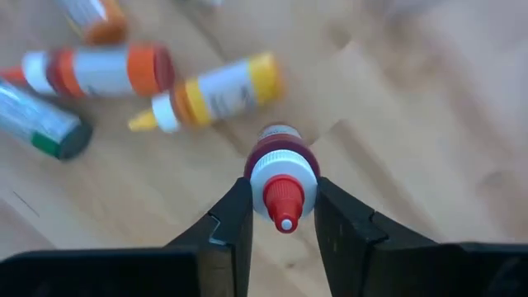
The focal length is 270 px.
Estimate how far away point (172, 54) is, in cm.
21.5
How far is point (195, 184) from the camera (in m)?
0.233
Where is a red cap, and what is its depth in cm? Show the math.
Location: (283, 188)
Opposite edges: (283, 175), (283, 233)
Size in pixels = 233 - 175 = 58 px
Actual size ≈ 1.9 cm
Depth = focal length * actual size / size in pixels = 270 * 1.9 / 58 = 8.8 cm
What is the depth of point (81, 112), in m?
0.220
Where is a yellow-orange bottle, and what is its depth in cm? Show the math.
Location: (239, 87)
Opposite edges: (129, 126), (279, 73)
Size in pixels = sqrt((279 - 129)^2 + (126 - 73)^2) = 159 px
Actual size ≈ 12.1 cm
Depth = focal length * actual size / size in pixels = 270 * 12.1 / 159 = 20.5 cm
